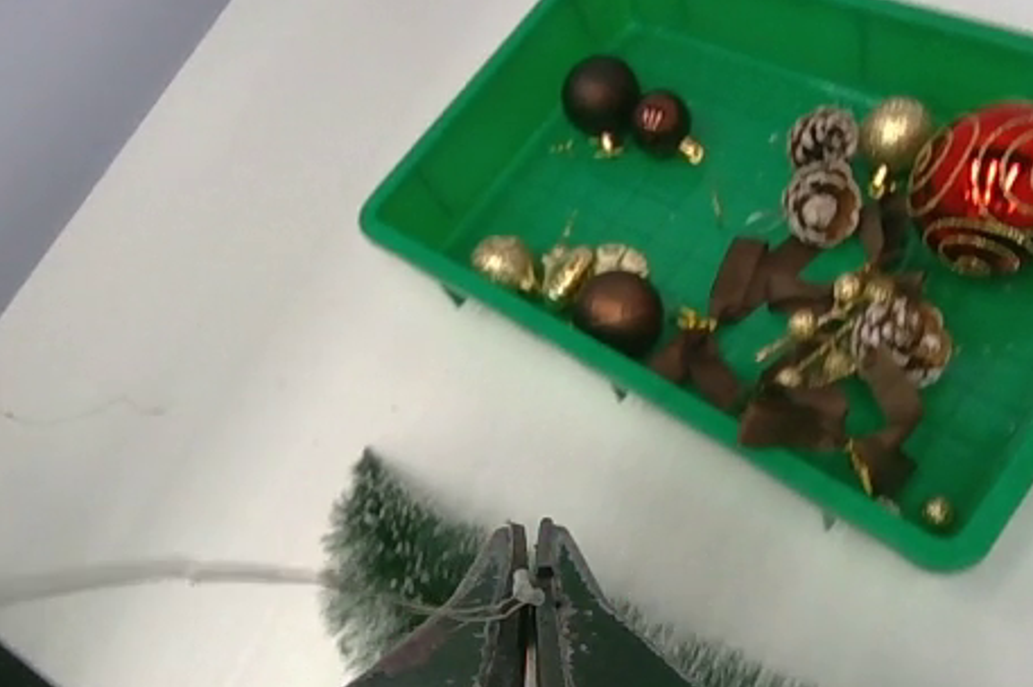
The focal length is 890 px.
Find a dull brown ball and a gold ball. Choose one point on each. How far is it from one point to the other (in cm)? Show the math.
Dull brown ball: pixel (618, 303), depth ≈ 44.5 cm
Gold ball: pixel (502, 258), depth ≈ 49.8 cm
Gap across the image ≈ 6.9 cm
Depth gap = 49.8 − 44.5 = 5.3 cm
Distance = √(gap across the image² + depth gap²) = √(6.9² + 5.3²) = 8.7 cm
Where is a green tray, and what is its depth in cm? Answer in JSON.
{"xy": [760, 44], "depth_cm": 52.0}
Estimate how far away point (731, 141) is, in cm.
51.6
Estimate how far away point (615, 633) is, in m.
0.10
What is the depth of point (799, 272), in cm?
46.4
